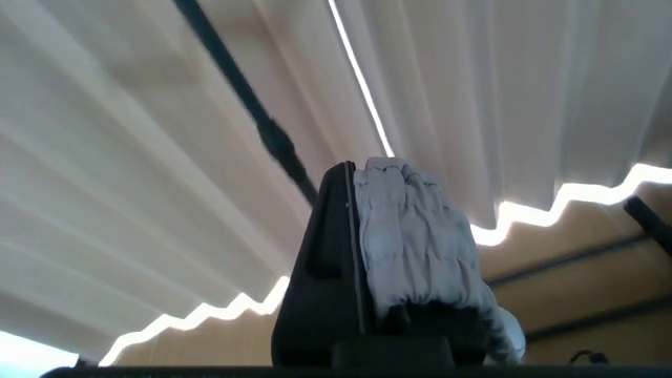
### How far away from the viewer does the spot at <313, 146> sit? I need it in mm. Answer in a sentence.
The estimated depth of the spot at <313, 146> from the camera is 830 mm.

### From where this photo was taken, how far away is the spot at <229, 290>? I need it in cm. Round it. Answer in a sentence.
The camera is separated from the spot at <229, 290> by 126 cm.

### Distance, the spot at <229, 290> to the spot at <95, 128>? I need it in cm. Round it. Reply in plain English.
Straight-line distance, the spot at <229, 290> to the spot at <95, 128>: 74 cm.

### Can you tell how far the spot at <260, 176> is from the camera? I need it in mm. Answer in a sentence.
The range from the camera to the spot at <260, 176> is 889 mm.

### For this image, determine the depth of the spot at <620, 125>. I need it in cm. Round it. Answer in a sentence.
In this image, the depth of the spot at <620, 125> is roughly 89 cm.

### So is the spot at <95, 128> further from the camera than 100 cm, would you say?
no

